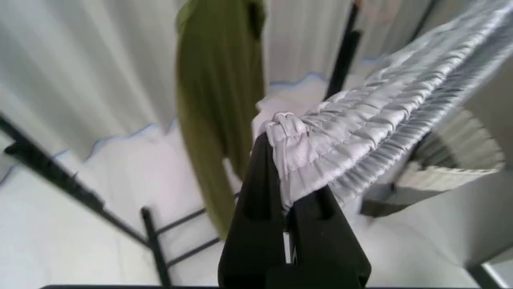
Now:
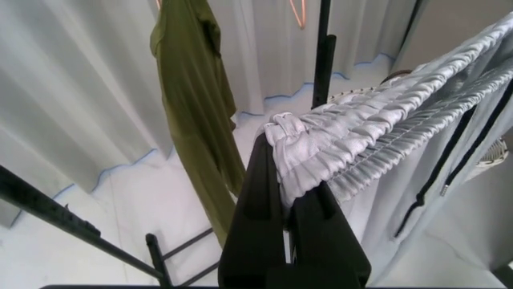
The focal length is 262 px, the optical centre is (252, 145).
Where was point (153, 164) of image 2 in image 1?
[151, 138]
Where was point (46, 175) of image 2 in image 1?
[40, 139]
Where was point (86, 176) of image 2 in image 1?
[80, 143]
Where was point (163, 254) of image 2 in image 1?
[157, 228]
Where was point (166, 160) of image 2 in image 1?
[164, 135]
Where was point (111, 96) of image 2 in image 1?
[116, 64]
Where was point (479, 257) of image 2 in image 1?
[457, 256]
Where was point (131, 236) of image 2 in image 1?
[125, 208]
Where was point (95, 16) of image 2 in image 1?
out of view
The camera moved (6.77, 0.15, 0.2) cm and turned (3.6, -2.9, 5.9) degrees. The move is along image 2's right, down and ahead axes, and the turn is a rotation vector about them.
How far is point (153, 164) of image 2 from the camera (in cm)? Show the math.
Match in image 1: (151, 138)
Lens distortion: small
Corrected for the turn = (151, 138) rotated by (-3.6, 2.9, -5.9) degrees = (166, 164)
Shift in x = 166 - 153 = 13 px
Pixels from centre = 166 - 252 = -86 px
Depth = (focal length * move right - pixels from centre * move ahead) / shift = (262 * 6.77 - (-86) * 0.2) / 13 = (1773.74 - (-17.2)) / 13 = 1790.94 / 13 = 137.8 cm
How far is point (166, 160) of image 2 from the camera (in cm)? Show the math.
Match in image 1: (164, 135)
Lens distortion: small
Corrected for the turn = (164, 135) rotated by (-3.6, 2.9, -5.9) degrees = (179, 160)
Shift in x = 179 - 166 = 13 px
Pixels from centre = 179 - 252 = -73 px
Depth = (focal length * move right - pixels from centre * move ahead) / shift = (262 * 6.77 - (-73) * 0.2) / 13 = (1773.74 - (-14.6)) / 13 = 1788.34 / 13 = 137.6 cm
